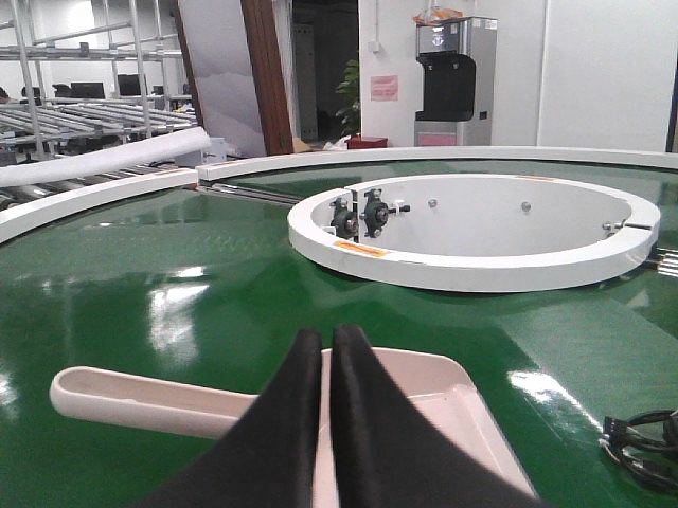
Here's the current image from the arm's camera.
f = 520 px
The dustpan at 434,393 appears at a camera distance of 42.7 cm.
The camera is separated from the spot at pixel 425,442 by 7.2 cm.
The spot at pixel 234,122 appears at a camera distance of 216.4 cm.
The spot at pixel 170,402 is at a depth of 30.9 cm.
